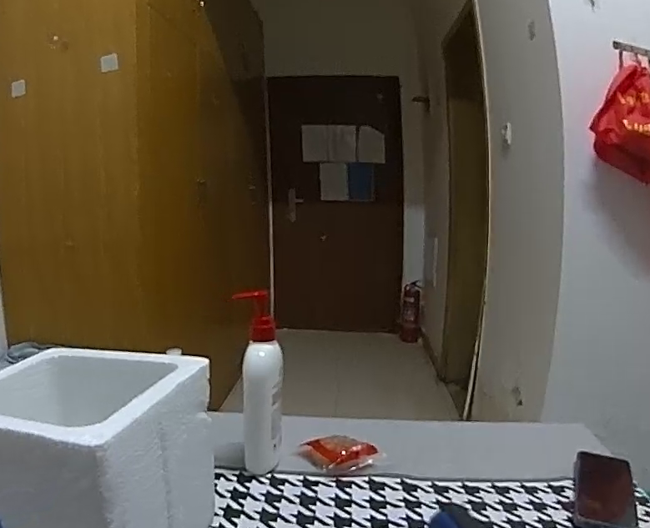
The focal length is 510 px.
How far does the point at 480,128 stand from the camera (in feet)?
9.061

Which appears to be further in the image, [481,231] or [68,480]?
[481,231]

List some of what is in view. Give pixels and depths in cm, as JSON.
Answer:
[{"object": "dark phone", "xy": [605, 492], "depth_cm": 46.9}, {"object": "red packet", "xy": [342, 450], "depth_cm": 54.4}, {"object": "white pump bottle", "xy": [263, 394], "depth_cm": 51.4}]

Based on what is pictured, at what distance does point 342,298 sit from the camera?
4115 mm

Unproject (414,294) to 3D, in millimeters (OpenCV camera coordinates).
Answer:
(697, 216, 3952)

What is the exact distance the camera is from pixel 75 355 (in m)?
0.423

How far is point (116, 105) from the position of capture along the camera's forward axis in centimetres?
149.0

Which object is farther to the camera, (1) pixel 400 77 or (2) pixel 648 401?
(1) pixel 400 77

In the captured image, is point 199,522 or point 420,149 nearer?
point 199,522

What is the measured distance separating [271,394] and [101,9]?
1.520 m

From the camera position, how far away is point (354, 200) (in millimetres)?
4027

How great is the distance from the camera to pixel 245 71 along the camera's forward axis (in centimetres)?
322.4

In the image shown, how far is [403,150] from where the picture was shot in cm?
396.1

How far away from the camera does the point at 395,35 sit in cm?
385.1

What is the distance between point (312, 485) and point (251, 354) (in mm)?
155

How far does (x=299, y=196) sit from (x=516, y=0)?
8.770ft

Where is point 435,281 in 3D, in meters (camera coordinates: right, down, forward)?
(0.753, 0.099, 3.416)

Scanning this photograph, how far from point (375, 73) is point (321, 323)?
2072 millimetres
